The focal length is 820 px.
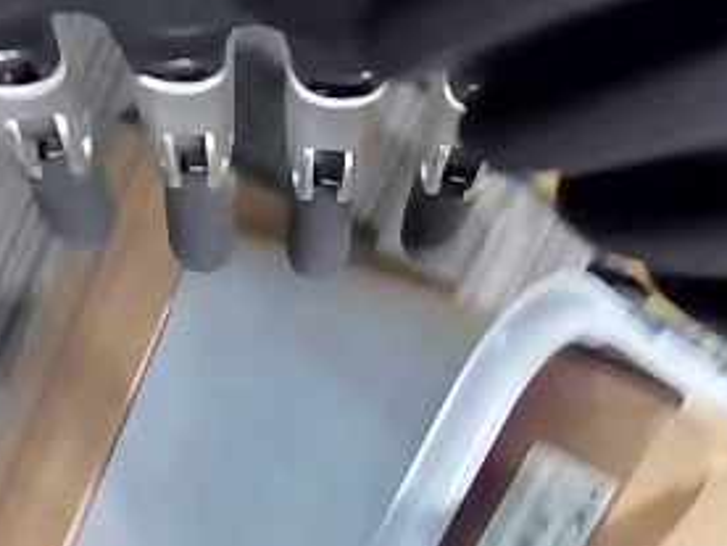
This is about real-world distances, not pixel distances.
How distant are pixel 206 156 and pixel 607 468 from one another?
0.907 feet

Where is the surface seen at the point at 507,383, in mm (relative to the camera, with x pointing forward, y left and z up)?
(361, -63, -49)

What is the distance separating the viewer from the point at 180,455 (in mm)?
524

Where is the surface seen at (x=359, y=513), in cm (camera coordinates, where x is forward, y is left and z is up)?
(39.6, 0.2, -11.9)

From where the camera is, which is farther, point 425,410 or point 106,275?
point 106,275

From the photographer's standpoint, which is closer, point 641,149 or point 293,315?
point 641,149

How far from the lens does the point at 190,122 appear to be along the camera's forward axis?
0.435 ft

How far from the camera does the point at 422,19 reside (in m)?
0.070

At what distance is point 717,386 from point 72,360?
0.474 meters

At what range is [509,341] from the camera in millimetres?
358

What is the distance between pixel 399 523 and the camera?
1.230 feet

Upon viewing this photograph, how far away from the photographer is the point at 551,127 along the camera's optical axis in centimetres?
8.3

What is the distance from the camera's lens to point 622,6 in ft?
0.229

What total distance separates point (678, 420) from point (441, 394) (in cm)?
10.2

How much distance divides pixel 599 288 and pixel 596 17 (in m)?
0.303

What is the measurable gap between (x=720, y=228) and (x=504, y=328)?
0.262 m

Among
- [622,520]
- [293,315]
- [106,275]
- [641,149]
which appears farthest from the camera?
[106,275]

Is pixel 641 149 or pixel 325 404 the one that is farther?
pixel 325 404

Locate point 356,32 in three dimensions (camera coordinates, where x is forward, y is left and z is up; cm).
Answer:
(7.6, 0.1, 2.0)

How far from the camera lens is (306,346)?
46.2cm

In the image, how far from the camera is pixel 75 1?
0.088 m

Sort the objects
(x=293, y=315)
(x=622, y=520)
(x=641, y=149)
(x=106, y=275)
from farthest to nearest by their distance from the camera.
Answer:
(x=106, y=275), (x=293, y=315), (x=622, y=520), (x=641, y=149)
